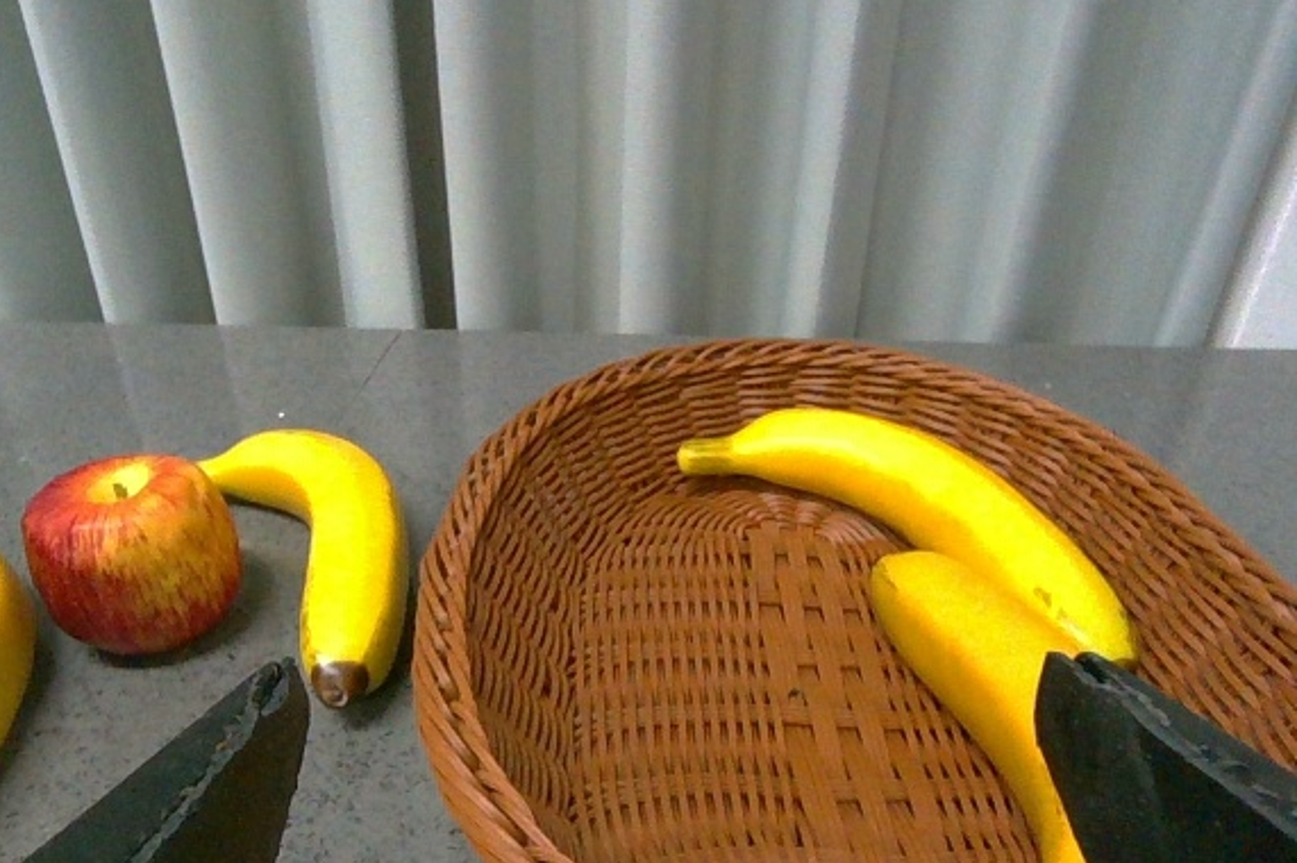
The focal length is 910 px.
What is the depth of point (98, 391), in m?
0.55
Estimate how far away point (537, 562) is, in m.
0.34
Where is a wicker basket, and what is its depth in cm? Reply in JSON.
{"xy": [689, 755], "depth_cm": 28.2}
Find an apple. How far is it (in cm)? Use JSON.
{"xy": [132, 555], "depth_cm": 31.1}
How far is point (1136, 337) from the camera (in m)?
0.63
